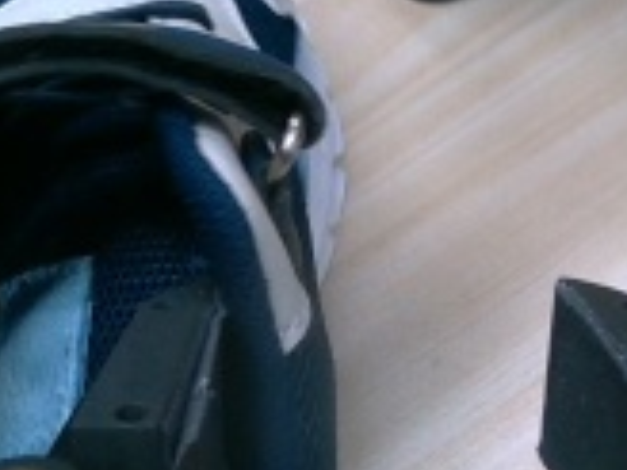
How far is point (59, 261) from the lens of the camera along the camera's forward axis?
0.491ft

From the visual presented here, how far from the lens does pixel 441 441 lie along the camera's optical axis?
0.174 meters

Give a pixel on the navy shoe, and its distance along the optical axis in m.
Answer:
(51, 353), 0.145 m

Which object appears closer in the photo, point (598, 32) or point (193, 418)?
point (193, 418)

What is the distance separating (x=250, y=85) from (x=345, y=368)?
88 millimetres

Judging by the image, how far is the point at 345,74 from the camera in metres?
0.217

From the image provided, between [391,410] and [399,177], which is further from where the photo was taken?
[399,177]

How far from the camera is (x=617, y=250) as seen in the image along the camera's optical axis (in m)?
0.192

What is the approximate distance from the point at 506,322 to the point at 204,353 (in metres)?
0.113

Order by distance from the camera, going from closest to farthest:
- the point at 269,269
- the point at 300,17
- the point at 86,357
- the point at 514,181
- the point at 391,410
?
the point at 269,269, the point at 86,357, the point at 391,410, the point at 514,181, the point at 300,17

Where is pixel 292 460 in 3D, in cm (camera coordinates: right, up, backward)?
(-0.3, -2.8, -10.2)

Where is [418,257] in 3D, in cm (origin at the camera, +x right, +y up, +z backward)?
(2.4, -0.6, -19.3)

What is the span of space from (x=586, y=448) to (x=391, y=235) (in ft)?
0.361

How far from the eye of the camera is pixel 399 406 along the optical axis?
0.177m

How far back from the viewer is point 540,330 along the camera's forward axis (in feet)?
0.604

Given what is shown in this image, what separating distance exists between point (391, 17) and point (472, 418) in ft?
0.358

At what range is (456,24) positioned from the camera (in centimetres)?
22.3

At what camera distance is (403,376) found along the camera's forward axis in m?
0.180
